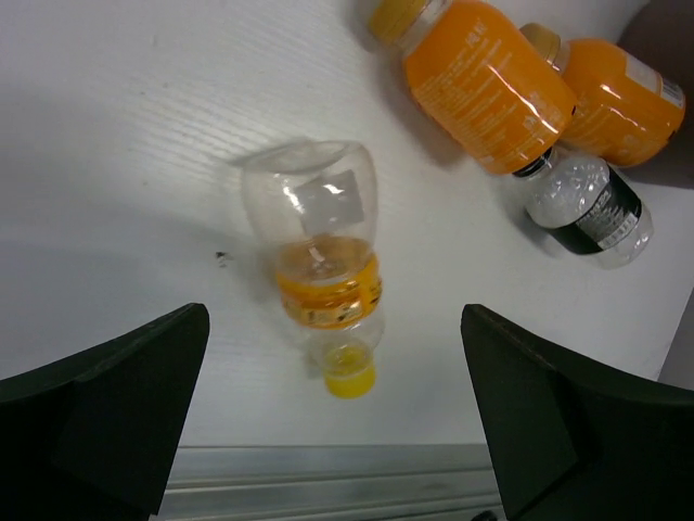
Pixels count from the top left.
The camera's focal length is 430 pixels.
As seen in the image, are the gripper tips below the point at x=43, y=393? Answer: No.
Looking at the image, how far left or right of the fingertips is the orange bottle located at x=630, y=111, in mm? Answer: Should be 181 mm right.
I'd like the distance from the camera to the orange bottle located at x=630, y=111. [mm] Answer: It's 261 mm away.
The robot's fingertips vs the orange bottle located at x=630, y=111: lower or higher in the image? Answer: In the image, the robot's fingertips appear lower than the orange bottle located at x=630, y=111.
